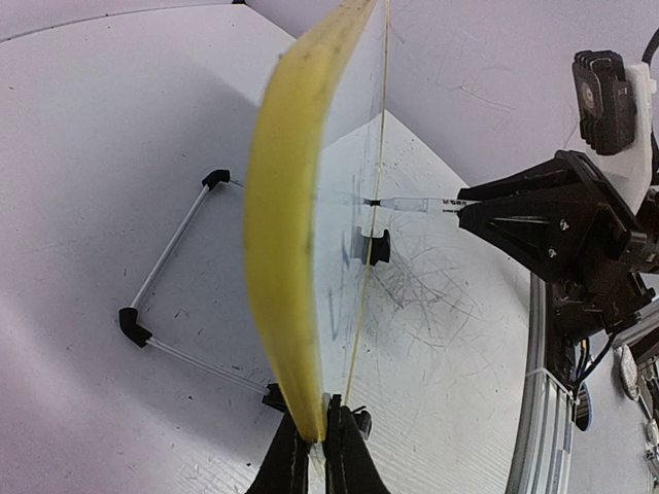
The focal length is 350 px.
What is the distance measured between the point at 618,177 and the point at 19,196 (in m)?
0.385

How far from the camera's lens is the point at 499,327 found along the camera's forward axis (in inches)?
14.84

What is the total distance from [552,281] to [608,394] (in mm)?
520

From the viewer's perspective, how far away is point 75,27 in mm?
301

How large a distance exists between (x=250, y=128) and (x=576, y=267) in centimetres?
31.6

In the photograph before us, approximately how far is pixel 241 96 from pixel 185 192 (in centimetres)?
17.0

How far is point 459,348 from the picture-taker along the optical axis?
0.321 meters

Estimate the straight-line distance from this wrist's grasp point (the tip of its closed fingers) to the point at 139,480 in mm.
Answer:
132

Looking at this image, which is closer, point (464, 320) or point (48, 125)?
point (48, 125)

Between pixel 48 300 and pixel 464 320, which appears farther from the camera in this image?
pixel 464 320

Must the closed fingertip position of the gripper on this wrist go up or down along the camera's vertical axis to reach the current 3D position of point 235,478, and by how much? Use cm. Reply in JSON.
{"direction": "down", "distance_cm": 8.5}

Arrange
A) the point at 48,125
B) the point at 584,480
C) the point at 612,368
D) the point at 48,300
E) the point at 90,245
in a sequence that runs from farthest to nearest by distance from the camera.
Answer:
the point at 612,368, the point at 584,480, the point at 48,125, the point at 90,245, the point at 48,300

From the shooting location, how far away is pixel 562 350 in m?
0.397

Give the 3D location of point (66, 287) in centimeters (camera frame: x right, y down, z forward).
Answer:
(-15.6, 2.9, 17.5)

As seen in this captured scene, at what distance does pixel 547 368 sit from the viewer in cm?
36.0

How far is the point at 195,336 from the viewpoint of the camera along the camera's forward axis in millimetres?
205

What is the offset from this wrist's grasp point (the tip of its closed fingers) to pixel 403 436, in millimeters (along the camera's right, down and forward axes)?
(63, 98, 141)

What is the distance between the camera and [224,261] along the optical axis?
0.811 ft

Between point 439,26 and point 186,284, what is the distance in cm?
53.4

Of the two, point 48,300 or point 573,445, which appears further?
point 573,445

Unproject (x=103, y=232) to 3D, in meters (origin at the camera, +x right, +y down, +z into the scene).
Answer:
(-0.148, -0.006, 0.208)

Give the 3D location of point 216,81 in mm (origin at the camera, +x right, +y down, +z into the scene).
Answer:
(-121, -184, 367)

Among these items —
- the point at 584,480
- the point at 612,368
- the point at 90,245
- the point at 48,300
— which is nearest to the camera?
the point at 48,300

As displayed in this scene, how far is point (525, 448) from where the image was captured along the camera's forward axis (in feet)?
0.923

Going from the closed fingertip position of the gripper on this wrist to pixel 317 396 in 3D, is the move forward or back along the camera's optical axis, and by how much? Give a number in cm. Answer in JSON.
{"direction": "back", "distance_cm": 3.5}

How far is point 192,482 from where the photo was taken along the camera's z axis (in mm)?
153

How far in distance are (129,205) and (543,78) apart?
1.898 feet
